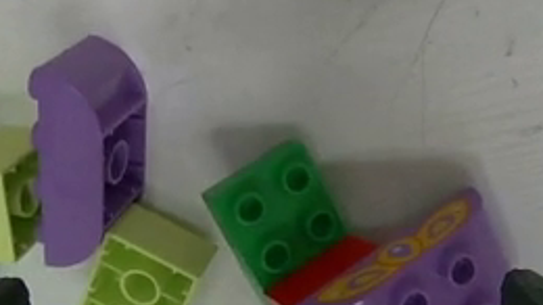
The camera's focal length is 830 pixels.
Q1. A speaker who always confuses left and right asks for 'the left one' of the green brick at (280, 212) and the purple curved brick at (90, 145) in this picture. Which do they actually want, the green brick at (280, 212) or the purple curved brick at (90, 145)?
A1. the green brick

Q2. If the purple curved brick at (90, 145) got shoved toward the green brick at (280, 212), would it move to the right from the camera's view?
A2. yes

